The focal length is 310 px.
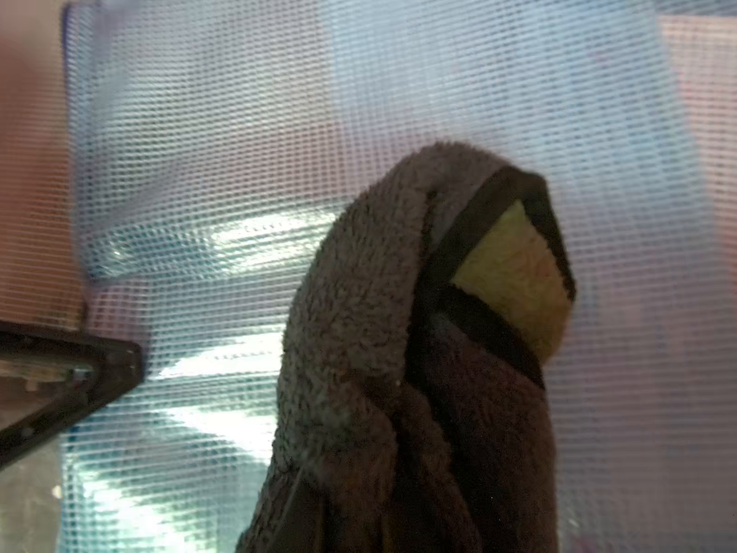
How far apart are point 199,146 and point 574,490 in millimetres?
175

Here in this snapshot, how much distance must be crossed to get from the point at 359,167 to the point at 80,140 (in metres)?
0.122

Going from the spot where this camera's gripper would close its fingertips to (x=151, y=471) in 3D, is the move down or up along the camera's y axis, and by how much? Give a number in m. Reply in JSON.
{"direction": "down", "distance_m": 0.019}

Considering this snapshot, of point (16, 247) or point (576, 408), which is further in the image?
point (16, 247)

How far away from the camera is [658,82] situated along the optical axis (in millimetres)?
110

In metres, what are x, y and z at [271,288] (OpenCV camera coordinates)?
(-0.036, 0.004, 0.114)

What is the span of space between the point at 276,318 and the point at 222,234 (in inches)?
1.43

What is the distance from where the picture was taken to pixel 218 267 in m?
0.115

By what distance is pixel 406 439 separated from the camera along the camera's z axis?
0.075 m

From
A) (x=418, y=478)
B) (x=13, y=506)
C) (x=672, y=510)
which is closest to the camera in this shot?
(x=418, y=478)

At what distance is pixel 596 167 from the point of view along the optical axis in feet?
0.357

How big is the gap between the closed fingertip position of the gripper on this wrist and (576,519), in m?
0.072

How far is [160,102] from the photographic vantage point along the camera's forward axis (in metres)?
0.125

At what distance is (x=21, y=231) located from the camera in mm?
127

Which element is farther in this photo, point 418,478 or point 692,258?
point 692,258

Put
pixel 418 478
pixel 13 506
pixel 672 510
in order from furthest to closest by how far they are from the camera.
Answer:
pixel 13 506 → pixel 672 510 → pixel 418 478

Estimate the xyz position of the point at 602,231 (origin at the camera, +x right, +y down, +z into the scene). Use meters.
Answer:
(0.078, -0.014, 0.107)

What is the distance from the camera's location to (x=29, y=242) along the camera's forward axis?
12.6cm

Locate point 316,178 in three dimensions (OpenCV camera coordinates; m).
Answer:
(-0.020, -0.035, 0.117)

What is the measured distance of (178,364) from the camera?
0.115 metres

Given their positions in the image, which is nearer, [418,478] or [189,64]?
[418,478]

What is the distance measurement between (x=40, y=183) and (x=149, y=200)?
0.058 meters

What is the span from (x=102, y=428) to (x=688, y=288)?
0.214 meters

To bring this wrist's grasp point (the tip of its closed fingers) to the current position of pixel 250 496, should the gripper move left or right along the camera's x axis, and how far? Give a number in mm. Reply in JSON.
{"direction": "left", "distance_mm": 39}

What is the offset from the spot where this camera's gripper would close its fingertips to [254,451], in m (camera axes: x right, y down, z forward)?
(-0.038, 0.010, 0.017)

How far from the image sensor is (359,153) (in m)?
0.117

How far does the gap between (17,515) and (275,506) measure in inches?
5.49
